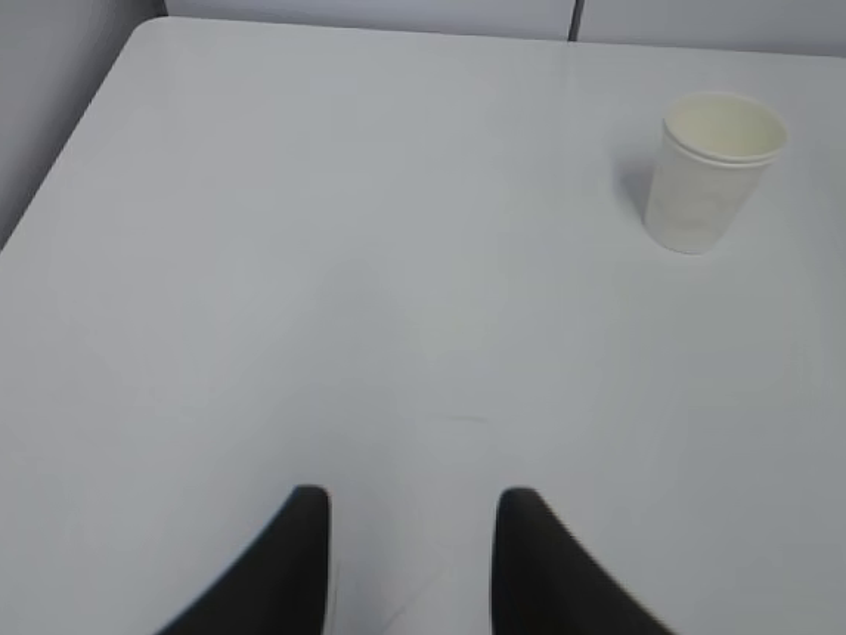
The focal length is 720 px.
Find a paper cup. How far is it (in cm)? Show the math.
Position in the image: (724, 139)
Opposite edges: (664, 141), (747, 198)
Size in pixels = √((747 - 664)² + (198 - 141)²) = 101 px
Real size ≈ 6.4 cm
Depth = focal length × real size / size in pixels = 720 × 6.4 / 101 = 45.6 cm
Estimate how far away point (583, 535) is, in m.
0.364
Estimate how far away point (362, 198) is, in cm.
52.7
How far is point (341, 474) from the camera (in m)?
0.384
